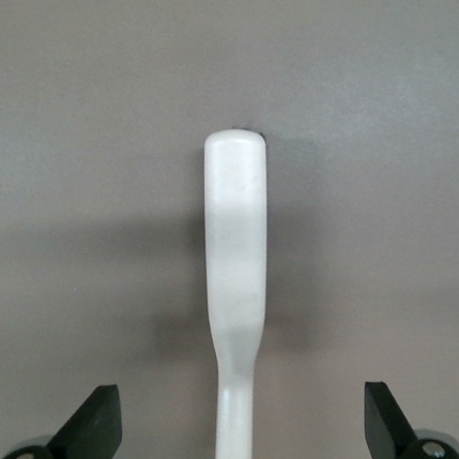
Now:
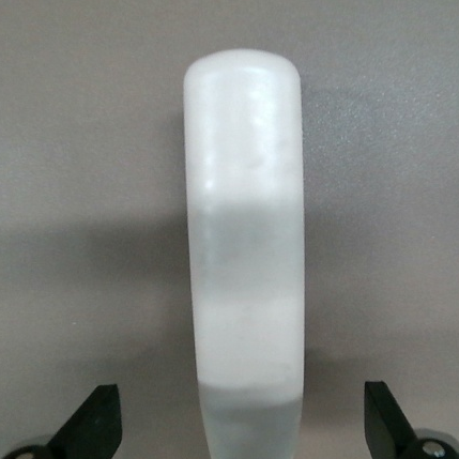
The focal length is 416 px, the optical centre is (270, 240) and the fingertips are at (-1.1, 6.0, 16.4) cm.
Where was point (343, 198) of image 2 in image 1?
[298, 203]
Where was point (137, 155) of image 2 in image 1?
[172, 174]
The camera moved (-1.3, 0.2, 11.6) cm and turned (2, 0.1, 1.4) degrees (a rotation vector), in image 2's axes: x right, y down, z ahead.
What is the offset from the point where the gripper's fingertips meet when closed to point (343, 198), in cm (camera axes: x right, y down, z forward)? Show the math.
Same point in image 1: (298, 203)
Lens distortion: small
Corrected for the turn = (298, 203) rotated by (-2, -0.1, -1.4) degrees = (296, 217)
Disparity in x = 296 - 343 = -47 px
Pixels from centre = 296 - 270 = 26 px
Depth = (focal length * move right - pixels from centre * move ahead) / disparity = (416 * (-1.3) - 26 * 11.6) / (-47) = (-540.8 - 301.6) / (-47) = -842.4 / (-47) = 17.9 cm
Right of the camera = (x - centre x) * depth / focal length = (343 - 270) * 17.9 / 416 = 3.1 cm
Down from the camera = (y - centre y) * depth / focal length = (198 - 240) * 17.9 / 416 = -1.8 cm
Offset = (right, down, depth) - fingertips = (3.1, -1.8, 17.9) - (-1.1, 6.0, 16.4) = (4.2, -7.8, 1.5) cm
Is that point where the fingertips would close? no
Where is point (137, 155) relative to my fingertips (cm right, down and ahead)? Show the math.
Same point in image 1: (172, 174)
Lens distortion: small
Corrected for the turn = (172, 174) rotated by (-2, -0.1, -1.4) degrees = (170, 191)
Disparity in y = 191 - 155 = 36 px
Pixels from centre = 191 - 240 = -49 px
Depth = (focal length * move down - pixels from centre * move ahead) / disparity = (416 * 0.2 - (-49) * 11.6) / 36 = (83.2 - (-568.4)) / 36 = 651.6 / 36 = 18.1 cm
Right of the camera = (x - centre x) * depth / focal length = (137 - 270) * 18.1 / 416 = -5.8 cm
Down from the camera = (y - centre y) * depth / focal length = (155 - 240) * 18.1 / 416 = -3.7 cm
Offset = (right, down, depth) - fingertips = (-5.8, -3.7, 18.1) - (-1.1, 6.0, 16.4) = (-4.7, -9.7, 1.7) cm
Is that point where the fingertips would close? no
